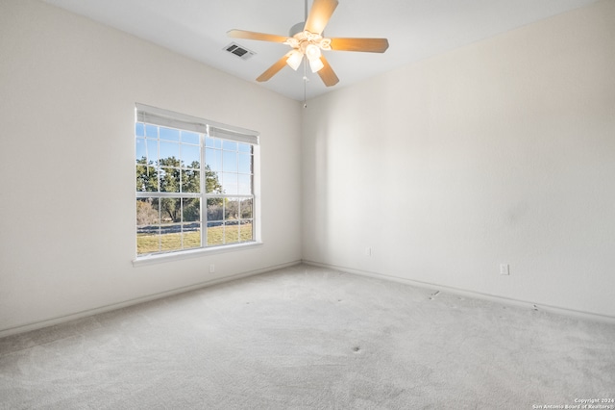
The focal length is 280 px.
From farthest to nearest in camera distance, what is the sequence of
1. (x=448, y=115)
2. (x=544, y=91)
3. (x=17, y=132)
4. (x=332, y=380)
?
(x=448, y=115) > (x=544, y=91) > (x=17, y=132) > (x=332, y=380)

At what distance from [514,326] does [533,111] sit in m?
2.16

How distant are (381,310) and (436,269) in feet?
3.71

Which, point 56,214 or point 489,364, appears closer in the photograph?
point 489,364

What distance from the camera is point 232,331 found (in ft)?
7.89

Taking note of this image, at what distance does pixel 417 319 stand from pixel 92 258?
3.25m

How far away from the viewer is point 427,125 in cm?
357

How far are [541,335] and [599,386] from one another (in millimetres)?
670

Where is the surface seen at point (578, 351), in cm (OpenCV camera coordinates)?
(201, 109, 204)

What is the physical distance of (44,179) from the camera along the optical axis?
2.48 meters

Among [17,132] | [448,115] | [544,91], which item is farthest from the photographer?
[448,115]

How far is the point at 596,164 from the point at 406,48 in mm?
2243

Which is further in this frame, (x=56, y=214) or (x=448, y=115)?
(x=448, y=115)

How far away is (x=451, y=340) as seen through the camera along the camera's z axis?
223 centimetres

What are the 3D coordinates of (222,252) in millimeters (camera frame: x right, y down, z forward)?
(-1184, 662, 3832)

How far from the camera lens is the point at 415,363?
1.91 m

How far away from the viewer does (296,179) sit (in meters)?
4.94

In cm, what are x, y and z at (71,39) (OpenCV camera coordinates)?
(-225, -157, 263)

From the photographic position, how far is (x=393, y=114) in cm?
387

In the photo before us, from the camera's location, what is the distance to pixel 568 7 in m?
2.62

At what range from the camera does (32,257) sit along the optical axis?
242 centimetres

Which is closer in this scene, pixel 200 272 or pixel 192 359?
pixel 192 359

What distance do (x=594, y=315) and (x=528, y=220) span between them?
3.25 feet
